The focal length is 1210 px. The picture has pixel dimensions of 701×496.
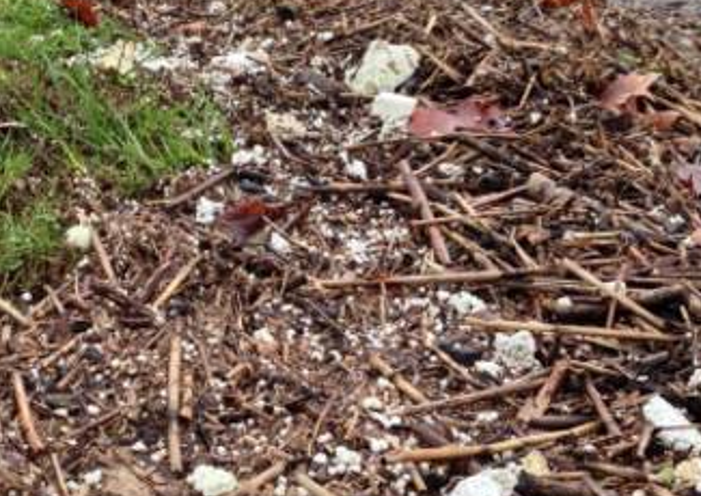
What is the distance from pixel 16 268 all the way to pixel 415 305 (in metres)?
0.72

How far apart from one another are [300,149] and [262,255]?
16.8 inches

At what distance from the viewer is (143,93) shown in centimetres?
267

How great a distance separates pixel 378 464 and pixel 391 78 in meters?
1.21

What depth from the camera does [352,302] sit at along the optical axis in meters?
2.12

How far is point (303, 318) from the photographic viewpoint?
208 centimetres

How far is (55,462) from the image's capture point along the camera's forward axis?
175cm

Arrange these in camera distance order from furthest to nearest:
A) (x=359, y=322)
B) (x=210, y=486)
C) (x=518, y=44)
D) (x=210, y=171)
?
(x=518, y=44) → (x=210, y=171) → (x=359, y=322) → (x=210, y=486)

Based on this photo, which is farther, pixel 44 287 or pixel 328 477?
pixel 44 287

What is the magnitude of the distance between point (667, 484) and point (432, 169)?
36.4 inches

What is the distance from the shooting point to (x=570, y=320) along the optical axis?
2.07 metres

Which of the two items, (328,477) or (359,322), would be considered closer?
(328,477)

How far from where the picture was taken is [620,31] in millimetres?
3286

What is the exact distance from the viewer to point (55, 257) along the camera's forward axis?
85.9 inches

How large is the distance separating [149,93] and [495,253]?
0.90 m

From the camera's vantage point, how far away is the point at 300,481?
1722 millimetres

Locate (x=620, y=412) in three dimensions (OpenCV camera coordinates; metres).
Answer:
(0.41, 0.25, 1.88)

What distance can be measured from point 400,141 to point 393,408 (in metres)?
0.82

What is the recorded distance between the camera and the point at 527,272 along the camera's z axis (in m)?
2.14

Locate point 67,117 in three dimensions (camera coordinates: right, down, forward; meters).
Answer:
(-0.60, -0.28, 2.56)

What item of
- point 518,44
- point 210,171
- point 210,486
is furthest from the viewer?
point 518,44

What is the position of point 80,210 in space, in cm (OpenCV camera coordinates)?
(-52, -7, 231)

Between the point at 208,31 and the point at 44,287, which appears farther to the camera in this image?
the point at 208,31
